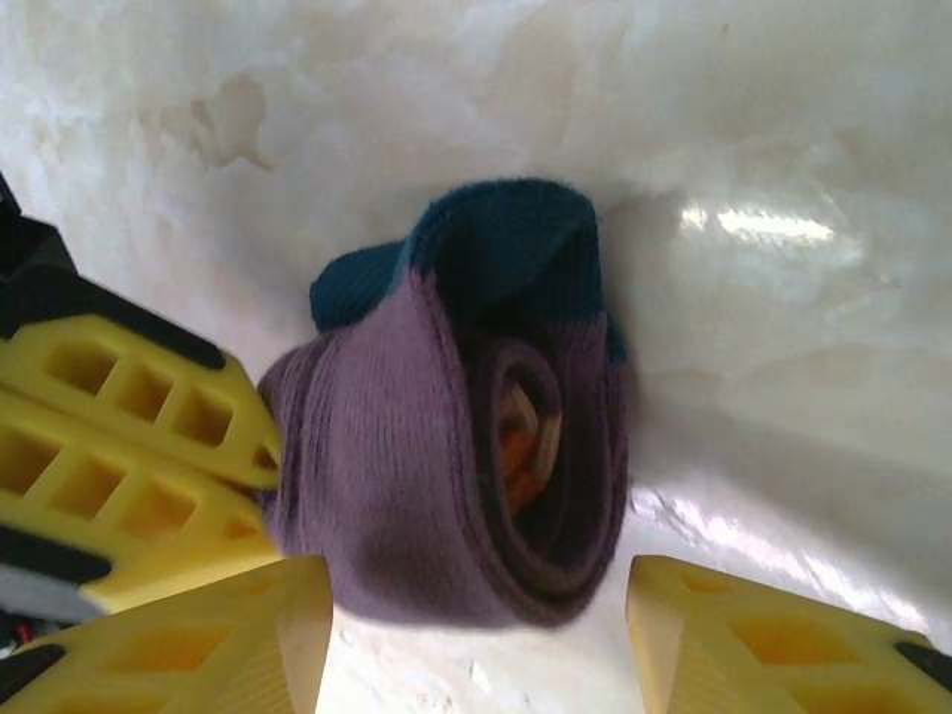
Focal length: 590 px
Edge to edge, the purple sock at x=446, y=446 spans 7.4 centimeters.
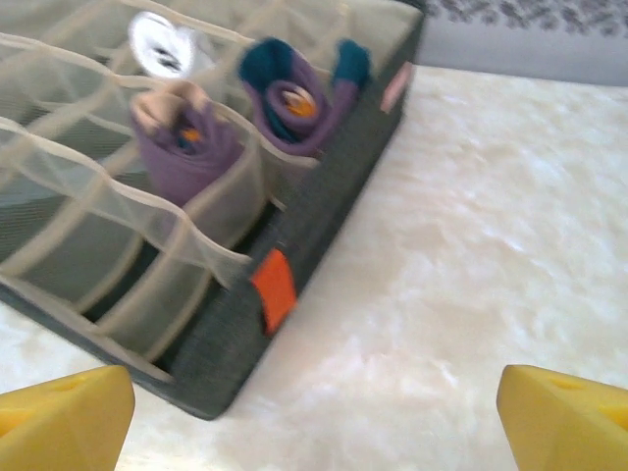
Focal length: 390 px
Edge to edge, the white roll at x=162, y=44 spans 4.1 centimeters.
